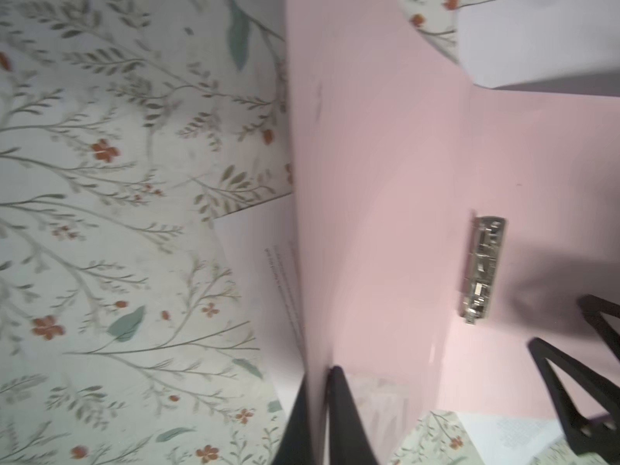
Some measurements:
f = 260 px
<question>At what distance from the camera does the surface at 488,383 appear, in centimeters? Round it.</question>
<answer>about 29 centimeters</answer>
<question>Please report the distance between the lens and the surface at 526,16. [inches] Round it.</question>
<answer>about 8 inches</answer>
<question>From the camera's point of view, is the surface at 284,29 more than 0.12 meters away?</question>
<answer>yep</answer>
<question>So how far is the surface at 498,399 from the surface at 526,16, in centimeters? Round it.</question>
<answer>about 36 centimeters</answer>
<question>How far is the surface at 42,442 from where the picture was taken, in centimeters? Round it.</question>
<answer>about 21 centimeters</answer>
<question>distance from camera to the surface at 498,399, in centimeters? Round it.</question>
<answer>about 29 centimeters</answer>
